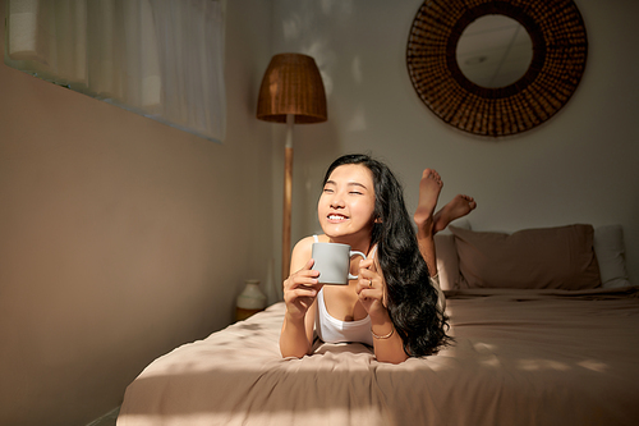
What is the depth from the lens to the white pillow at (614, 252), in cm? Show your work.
Edges: (606, 225), (615, 287)
True size parallel to the image plane ≈ 34.9 cm
Size in pixels = √((615 - 606)² + (287 - 225)²) = 63 px
Focal length ≈ 450 px
Distance from the camera = focal length · true size / size in pixels = 450 · 34.9 / 63 = 249.3 cm
